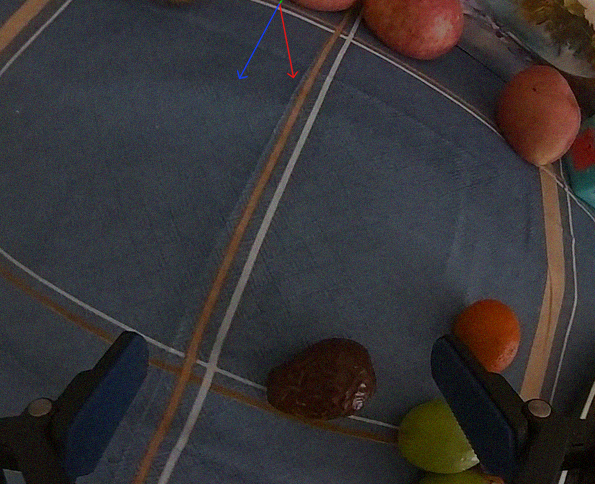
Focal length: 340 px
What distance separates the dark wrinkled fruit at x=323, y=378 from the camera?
12.3 centimetres
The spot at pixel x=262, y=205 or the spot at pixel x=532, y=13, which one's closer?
the spot at pixel x=262, y=205
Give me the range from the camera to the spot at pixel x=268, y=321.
14.6 centimetres
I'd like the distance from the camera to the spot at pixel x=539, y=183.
22.7 centimetres
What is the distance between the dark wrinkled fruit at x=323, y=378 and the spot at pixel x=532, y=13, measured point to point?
32.4 centimetres
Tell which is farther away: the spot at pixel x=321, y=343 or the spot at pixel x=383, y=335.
the spot at pixel x=383, y=335
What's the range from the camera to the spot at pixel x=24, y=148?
13.1 centimetres
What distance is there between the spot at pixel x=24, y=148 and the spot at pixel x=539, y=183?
35.0 centimetres
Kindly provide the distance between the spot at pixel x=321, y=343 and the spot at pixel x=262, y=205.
6.8 centimetres
